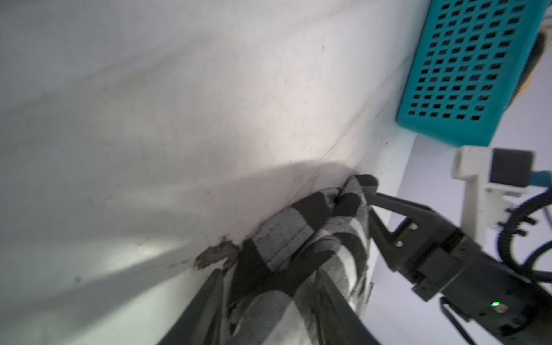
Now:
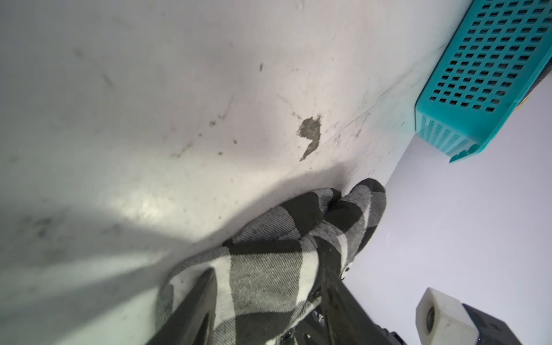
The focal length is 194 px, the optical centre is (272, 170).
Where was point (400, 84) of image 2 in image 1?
[355, 125]
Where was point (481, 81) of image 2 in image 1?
[459, 87]
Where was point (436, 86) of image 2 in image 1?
[412, 99]
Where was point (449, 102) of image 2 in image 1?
[430, 114]
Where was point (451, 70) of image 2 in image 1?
[423, 81]
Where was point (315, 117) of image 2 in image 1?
[220, 237]
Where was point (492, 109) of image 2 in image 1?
[478, 117]
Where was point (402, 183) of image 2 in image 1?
[416, 188]
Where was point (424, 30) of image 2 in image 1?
[362, 71]
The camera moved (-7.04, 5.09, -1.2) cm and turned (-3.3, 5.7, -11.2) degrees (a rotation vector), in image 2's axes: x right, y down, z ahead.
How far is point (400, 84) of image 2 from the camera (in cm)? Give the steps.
Same point in image 1: (355, 125)
Lens distortion: small
Corrected for the turn = (355, 125) rotated by (3.3, -5.7, 11.2) degrees = (342, 130)
Shift in x = 342 - 400 = -58 px
Pixels from centre = 342 - 272 = 70 px
Depth = (focal length * move right - pixels from centre * move ahead) / shift = (194 * (-7.04) - 70 * (-1.2)) / (-58) = (-1365.76 - (-84)) / (-58) = -1281.76 / (-58) = 22.1 cm
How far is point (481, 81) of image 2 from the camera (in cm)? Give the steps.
Same point in image 1: (459, 87)
Lens distortion: small, but non-square pixels can throw off triangulation
Estimated depth ≈ 27.4 cm
